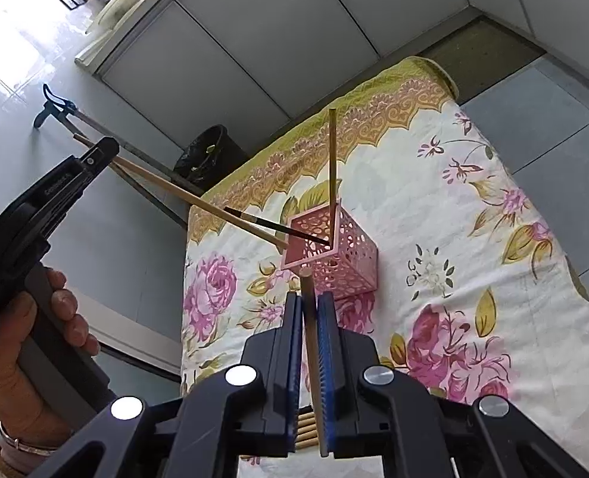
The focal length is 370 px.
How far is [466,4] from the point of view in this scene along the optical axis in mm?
995

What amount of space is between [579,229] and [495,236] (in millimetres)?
380

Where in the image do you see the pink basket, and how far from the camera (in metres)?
[346,250], 0.399 metres

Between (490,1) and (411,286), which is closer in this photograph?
(411,286)

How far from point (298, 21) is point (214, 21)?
27.2 cm

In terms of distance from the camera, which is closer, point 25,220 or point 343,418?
point 343,418

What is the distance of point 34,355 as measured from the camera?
0.170m

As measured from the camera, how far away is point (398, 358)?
0.372 meters

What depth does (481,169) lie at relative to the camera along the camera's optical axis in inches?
16.54

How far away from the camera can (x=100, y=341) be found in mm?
584

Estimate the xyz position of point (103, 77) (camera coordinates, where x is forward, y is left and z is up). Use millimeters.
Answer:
(1081, 685, 558)

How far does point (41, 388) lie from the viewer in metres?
0.169

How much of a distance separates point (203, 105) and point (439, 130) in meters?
0.958

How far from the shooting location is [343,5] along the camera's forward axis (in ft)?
3.281

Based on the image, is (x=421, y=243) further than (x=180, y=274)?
No

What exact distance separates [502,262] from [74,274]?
81.6 centimetres

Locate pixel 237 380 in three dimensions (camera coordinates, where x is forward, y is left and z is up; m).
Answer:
(0.075, 0.012, -0.031)

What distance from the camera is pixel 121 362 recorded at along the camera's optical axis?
621 millimetres

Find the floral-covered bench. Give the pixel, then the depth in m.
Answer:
(524, 297), 0.308 m
